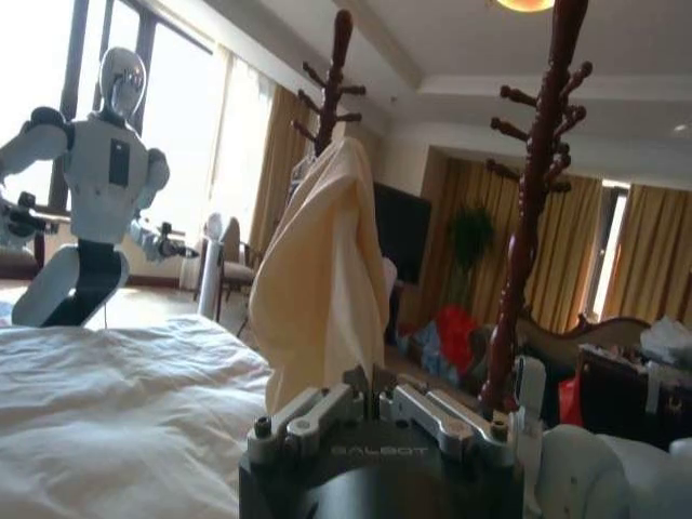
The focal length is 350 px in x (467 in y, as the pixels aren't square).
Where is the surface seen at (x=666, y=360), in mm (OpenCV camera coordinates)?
(2321, 539, 2588)

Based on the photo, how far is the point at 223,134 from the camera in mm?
4598

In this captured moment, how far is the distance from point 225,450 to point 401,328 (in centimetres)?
429.2

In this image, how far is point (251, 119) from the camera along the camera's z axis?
4926mm

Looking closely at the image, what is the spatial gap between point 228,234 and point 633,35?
3753mm

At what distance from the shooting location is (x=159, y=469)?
76.8 centimetres

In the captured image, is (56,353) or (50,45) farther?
(50,45)

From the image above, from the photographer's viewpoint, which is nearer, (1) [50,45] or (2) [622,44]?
(2) [622,44]

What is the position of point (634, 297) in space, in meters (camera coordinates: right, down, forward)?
(3.399, 0.312, 4.220)

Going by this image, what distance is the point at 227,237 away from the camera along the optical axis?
3737 mm

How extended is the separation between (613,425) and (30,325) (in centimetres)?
362.9

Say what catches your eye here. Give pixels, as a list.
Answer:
- cloth (324, 281)

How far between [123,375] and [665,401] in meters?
3.283

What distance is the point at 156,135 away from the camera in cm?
413.9

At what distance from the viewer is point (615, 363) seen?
2677 millimetres

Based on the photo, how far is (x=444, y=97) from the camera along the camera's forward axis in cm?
416.1

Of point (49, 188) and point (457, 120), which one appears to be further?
point (457, 120)

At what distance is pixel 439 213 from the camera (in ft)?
18.328
